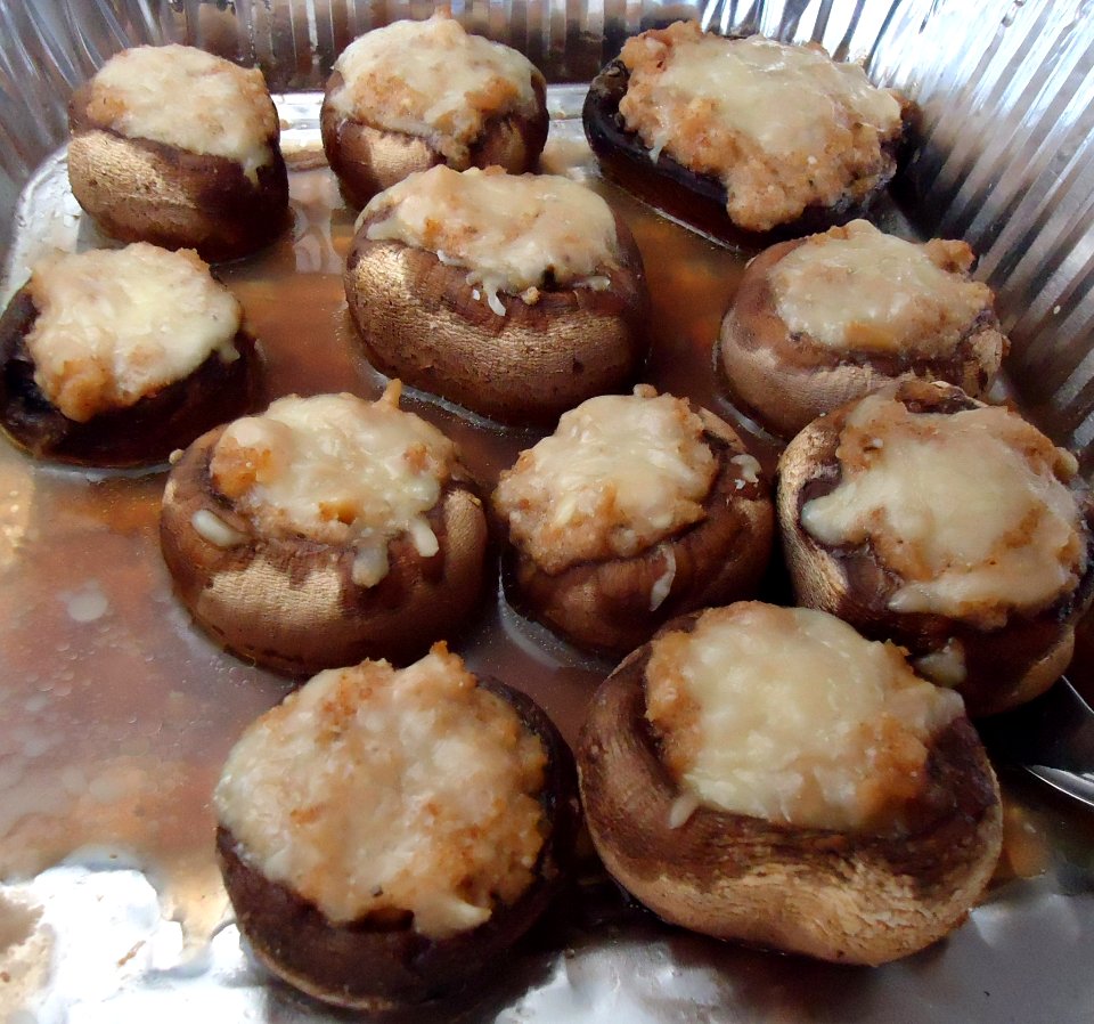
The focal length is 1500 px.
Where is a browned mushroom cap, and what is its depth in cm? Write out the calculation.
Pixel: (785, 860)
Edge pixels: (584, 802), (980, 891)
Span in pixels = sqrt((980 - 584)^2 + (891 - 802)^2) = 406 px
Actual span: about 5.1 cm
Depth = focal length * actual span / span in pixels = 1500 * 5.1 / 406 = 18.8 cm
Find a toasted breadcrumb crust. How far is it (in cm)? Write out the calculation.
Pixel: (391, 796)
Edge pixels: (222, 775), (541, 814)
Span in pixels = sqrt((541 - 222)^2 + (814 - 775)^2) = 321 px
Actual span: about 4.0 cm
Depth = focal length * actual span / span in pixels = 1500 * 4.0 / 321 = 18.7 cm
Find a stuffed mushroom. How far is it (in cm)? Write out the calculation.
Pixel: (789, 787)
Edge pixels: (590, 708), (994, 866)
Span in pixels = sqrt((994 - 590)^2 + (866 - 708)^2) = 434 px
Actual span: about 5.4 cm
Depth = focal length * actual span / span in pixels = 1500 * 5.4 / 434 = 18.7 cm
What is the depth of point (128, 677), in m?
0.221
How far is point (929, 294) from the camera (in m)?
0.238
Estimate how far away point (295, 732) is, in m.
0.189
